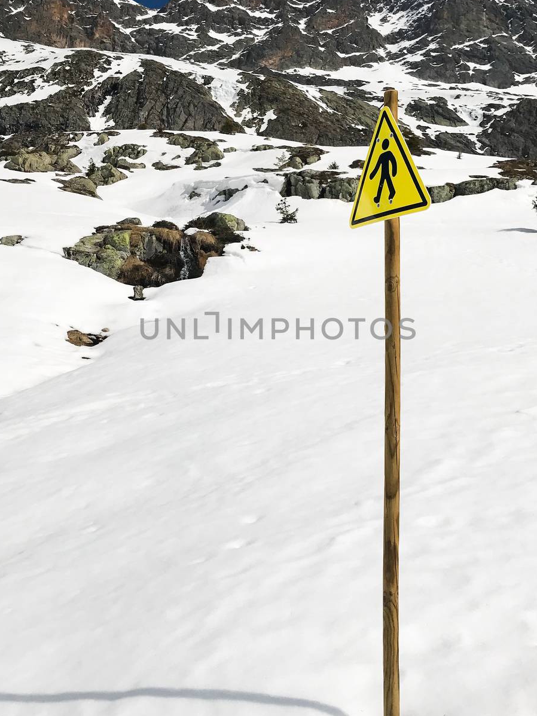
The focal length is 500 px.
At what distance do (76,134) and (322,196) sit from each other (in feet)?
142

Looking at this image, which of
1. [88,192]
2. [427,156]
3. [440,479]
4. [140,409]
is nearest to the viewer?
[440,479]

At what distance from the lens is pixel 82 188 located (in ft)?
135

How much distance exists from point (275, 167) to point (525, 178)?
2138cm

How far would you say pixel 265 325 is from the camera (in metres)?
14.8

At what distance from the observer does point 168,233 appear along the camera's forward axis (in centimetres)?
2575

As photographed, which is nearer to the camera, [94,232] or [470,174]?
[94,232]

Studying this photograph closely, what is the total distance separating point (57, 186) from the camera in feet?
137

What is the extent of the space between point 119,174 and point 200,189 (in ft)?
38.4

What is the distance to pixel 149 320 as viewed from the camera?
17278 millimetres

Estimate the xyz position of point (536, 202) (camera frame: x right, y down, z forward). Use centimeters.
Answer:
(1642, -954, 2988)

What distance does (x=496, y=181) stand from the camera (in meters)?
38.2

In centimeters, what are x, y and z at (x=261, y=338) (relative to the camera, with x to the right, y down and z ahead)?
(-20, -54, 1363)

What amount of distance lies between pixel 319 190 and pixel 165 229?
16263mm

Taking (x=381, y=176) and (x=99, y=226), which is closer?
(x=381, y=176)

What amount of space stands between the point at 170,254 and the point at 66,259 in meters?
5.01

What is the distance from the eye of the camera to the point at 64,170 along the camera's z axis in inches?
2006

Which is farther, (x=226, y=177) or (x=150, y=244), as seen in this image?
(x=226, y=177)

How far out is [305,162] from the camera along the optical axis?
4588 centimetres

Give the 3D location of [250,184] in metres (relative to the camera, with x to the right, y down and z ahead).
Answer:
(-1.50, -14.15, 40.09)

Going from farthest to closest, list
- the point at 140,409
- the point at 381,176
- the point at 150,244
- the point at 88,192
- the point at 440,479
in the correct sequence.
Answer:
the point at 88,192 → the point at 150,244 → the point at 140,409 → the point at 440,479 → the point at 381,176

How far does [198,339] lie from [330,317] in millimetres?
3938

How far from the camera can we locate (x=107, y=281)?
2081cm
